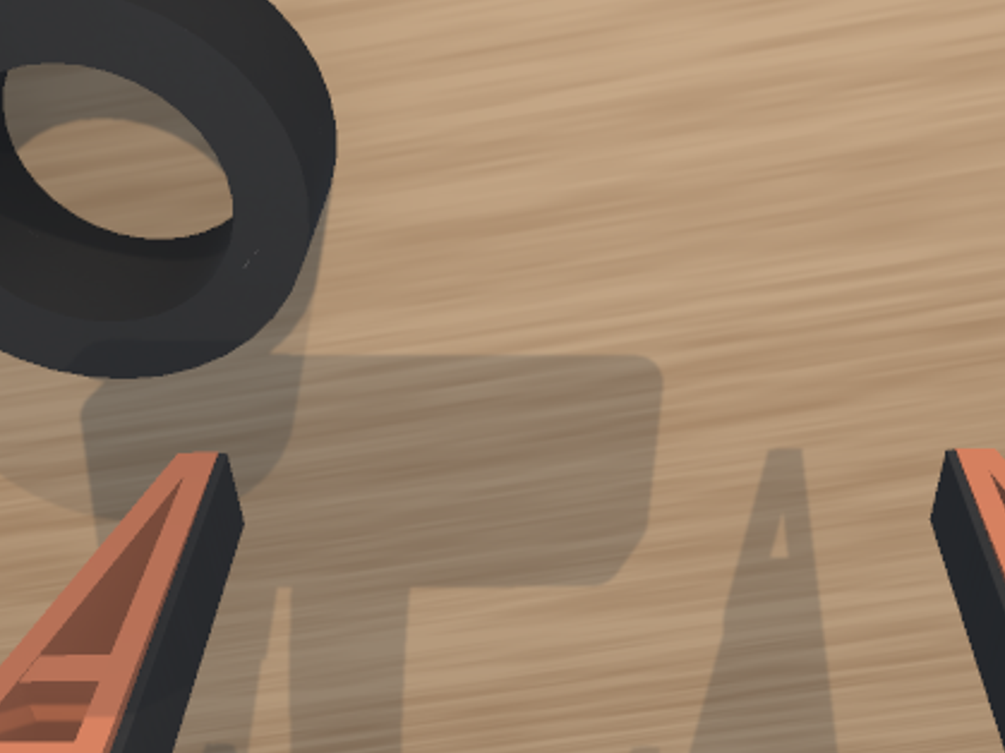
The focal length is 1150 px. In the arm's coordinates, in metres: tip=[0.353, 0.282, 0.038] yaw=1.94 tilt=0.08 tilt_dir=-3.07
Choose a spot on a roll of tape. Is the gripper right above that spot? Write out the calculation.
Roll of tape: pixel (25, 241)
Going straight down, the gripper lands at: (577, 232)
Error right in the picture: about -0.067 m
Error up in the picture: about 0.005 m
Picture right, in the arm's axes = (cos(yaw), sin(yaw)) = (cos(1.94), sin(1.94)) = (-0.361, 0.933)
Picture up, in the arm's axes = (-sin(yaw), cos(yaw)) = (-0.933, -0.361)
Move = error right * picture right + error up * picture up = -0.067 * (-0.361, 0.933) + 0.005 * (-0.933, -0.361) = (0.020, -0.064) m
New position = tip + move = (0.353, 0.282) + (0.020, -0.064) = (0.373, 0.218) m
Length of the move = sqrt(0.020^2 + (-0.064)^2) = 0.067 m
Lined up (within 0.02 m)? 0.067 >= 0.02, so no
